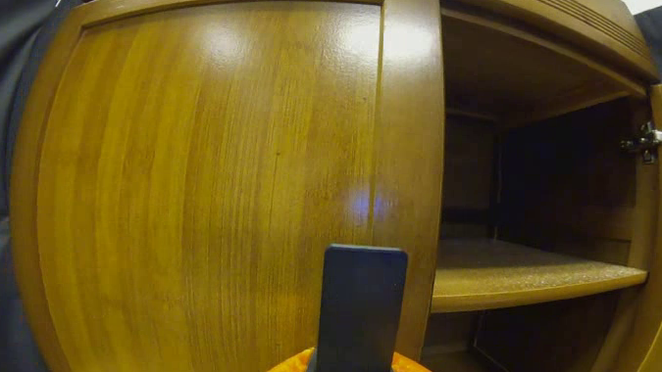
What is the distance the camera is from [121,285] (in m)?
0.141

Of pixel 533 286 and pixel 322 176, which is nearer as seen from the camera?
pixel 322 176

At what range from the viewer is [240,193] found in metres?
0.146

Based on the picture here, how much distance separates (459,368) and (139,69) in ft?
2.082

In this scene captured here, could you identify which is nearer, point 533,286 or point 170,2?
point 170,2

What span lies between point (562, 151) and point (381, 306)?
383 mm

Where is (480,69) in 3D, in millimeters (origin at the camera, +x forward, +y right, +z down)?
(272, 148, -136)

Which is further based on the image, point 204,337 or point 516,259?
point 516,259

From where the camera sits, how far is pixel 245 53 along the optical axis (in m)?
0.145

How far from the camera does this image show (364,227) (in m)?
0.146

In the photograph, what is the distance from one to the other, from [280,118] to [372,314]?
0.351 ft

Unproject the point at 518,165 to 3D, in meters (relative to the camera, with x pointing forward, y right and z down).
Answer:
(0.445, 0.303, -0.041)

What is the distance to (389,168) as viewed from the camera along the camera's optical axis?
0.478 feet

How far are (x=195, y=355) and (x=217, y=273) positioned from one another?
62 mm

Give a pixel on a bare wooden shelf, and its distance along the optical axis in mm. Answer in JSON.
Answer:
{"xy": [529, 273], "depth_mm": 229}

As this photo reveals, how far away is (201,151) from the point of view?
0.476 ft

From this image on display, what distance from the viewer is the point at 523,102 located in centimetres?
35.0

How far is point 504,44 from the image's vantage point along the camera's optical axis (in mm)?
199
